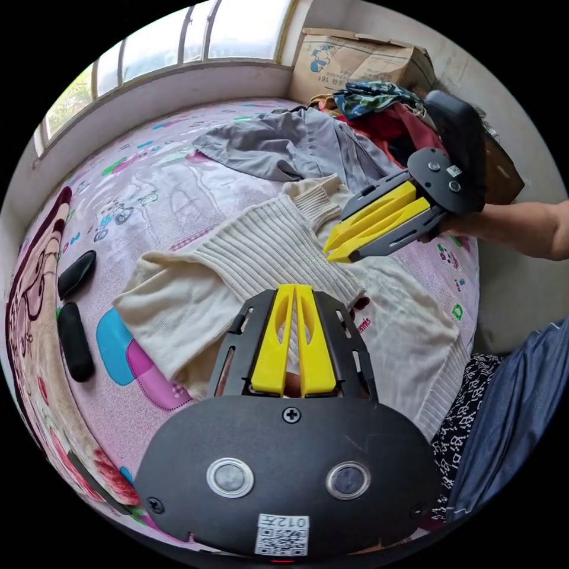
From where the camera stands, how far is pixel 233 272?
0.718ft

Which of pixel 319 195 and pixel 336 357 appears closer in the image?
pixel 336 357

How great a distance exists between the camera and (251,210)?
0.260 metres

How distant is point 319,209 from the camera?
31.7 centimetres

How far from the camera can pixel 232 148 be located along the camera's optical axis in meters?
0.413

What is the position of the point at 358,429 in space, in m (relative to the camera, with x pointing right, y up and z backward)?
(0.025, -0.048, -0.041)

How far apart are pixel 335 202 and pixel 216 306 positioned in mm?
336

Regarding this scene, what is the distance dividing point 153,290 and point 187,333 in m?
0.089

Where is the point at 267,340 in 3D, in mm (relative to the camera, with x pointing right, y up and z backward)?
(-9, -26, -81)

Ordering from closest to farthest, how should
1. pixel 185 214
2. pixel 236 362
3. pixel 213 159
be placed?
1. pixel 236 362
2. pixel 185 214
3. pixel 213 159

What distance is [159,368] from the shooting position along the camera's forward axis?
0.540 feet

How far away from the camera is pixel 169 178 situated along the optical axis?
340 mm

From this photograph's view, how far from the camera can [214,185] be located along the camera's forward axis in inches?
13.41

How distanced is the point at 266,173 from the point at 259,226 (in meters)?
0.224

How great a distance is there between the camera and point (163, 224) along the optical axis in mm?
279

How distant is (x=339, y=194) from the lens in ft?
1.177

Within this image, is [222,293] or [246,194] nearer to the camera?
[222,293]

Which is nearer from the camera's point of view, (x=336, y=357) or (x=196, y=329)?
(x=336, y=357)

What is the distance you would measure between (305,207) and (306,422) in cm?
34.0

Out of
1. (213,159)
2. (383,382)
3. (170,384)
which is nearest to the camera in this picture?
(170,384)

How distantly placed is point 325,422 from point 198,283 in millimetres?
244

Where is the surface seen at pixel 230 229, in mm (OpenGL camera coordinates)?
(-89, 93, -247)

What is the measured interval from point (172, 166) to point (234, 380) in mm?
614
